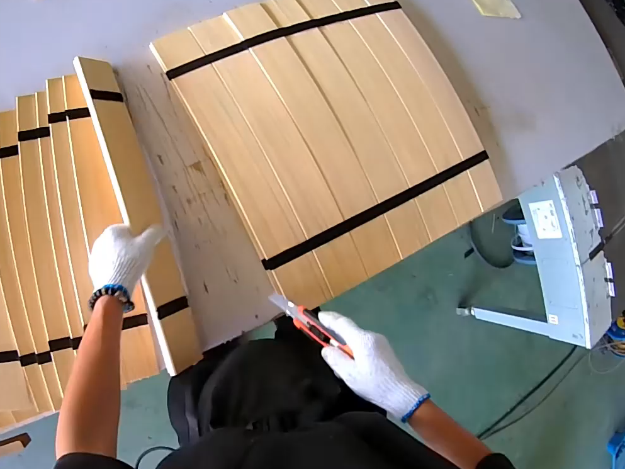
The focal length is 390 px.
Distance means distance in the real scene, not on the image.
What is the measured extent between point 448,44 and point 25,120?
34.94 inches

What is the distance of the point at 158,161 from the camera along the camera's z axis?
0.60 metres

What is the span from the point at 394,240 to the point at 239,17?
19.63 inches

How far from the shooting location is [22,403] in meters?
0.47

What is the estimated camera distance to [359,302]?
1.49 metres

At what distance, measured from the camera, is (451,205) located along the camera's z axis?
72.5 cm

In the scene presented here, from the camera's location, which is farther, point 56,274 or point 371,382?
point 56,274

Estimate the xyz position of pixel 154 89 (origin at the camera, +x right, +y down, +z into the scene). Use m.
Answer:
(-0.264, -0.269, 0.616)

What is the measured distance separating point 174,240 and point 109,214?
115 millimetres

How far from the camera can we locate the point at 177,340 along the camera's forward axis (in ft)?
1.76

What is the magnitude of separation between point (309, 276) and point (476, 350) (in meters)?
1.38

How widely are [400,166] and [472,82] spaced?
0.34 meters

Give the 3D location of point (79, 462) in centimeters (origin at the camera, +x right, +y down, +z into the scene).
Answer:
(-20.0, 20.5, 25.4)

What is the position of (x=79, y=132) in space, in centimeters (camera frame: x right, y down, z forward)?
(-36.8, -18.3, 53.7)

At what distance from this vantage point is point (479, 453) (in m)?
0.37

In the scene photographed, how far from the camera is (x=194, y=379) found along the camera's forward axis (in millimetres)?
523

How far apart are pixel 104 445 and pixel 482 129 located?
906 mm

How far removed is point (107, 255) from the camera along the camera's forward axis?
1.519ft

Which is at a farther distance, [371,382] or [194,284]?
[194,284]

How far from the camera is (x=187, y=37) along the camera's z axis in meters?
0.62

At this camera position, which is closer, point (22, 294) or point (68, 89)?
point (22, 294)
